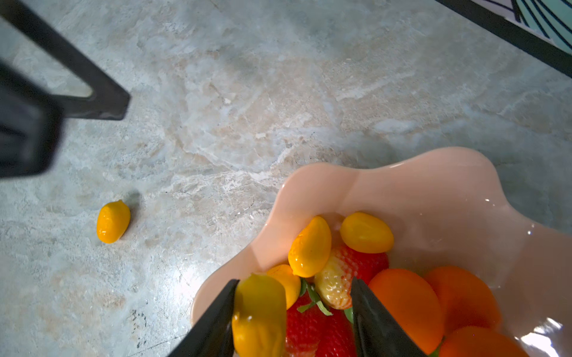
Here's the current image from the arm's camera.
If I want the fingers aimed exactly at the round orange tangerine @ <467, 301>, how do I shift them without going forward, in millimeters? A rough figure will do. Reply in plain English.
Go 105 mm to the right and 28 mm down.

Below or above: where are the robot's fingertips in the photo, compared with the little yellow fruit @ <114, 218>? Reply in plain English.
The robot's fingertips appear below the little yellow fruit @ <114, 218> in the photo.

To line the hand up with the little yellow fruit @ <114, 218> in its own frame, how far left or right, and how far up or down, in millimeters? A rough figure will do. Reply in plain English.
The alignment correction needed for the little yellow fruit @ <114, 218> in the tool frame is 171 mm to the left and 32 mm down.

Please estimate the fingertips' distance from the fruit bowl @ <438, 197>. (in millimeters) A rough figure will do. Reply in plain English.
The gap is 113 mm.

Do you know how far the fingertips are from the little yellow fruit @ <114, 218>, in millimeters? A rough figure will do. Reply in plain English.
Around 197 mm to the little yellow fruit @ <114, 218>.

